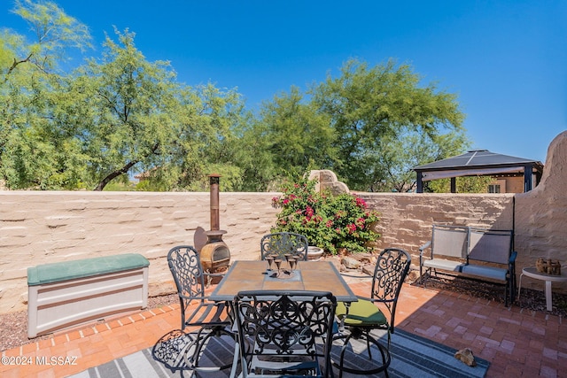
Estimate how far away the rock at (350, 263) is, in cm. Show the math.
Edge pixels: (340, 261), (360, 265)
Actual size ~ 39.1 cm
Size in pixels = sqrt((360 - 340)**2 + (265 - 261)**2) = 20 px
Focal length ~ 270 px
Distance from the camera = focal length * actual size / size in pixels = 270 * 39.1 / 20 = 527.9 cm
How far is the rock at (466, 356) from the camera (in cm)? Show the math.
Edge pixels: (455, 352), (476, 365)
Actual size ~ 22.0 cm
Size in pixels = sqrt((476 - 455)**2 + (365 - 352)**2) = 25 px
Distance from the camera = focal length * actual size / size in pixels = 270 * 22.0 / 25 = 237.6 cm
